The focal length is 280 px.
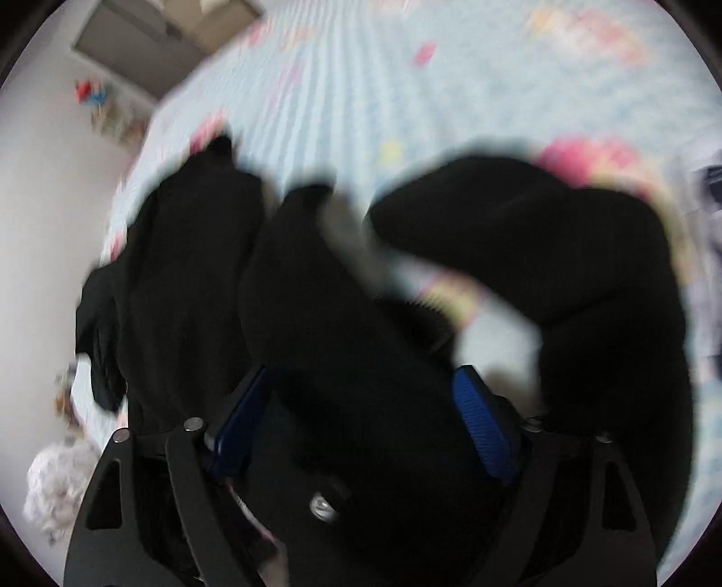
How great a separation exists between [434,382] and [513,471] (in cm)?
6.5

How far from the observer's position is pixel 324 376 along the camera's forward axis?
13.4 centimetres

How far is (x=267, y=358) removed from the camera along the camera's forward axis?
0.469 ft

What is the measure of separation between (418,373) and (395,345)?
0.057 ft

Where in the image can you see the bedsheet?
[451, 81]

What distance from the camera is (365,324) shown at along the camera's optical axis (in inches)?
5.35

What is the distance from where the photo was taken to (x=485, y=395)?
0.09m

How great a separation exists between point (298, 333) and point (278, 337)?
0.01 metres

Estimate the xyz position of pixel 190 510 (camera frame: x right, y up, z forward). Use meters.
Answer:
(-0.040, -0.049, 0.041)

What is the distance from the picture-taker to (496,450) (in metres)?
0.07

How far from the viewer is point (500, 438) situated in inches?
2.72

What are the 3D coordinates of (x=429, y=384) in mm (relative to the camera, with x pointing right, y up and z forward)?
(32, -39, 122)

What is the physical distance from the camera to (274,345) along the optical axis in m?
0.14

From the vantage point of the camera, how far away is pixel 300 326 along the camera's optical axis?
0.14 m
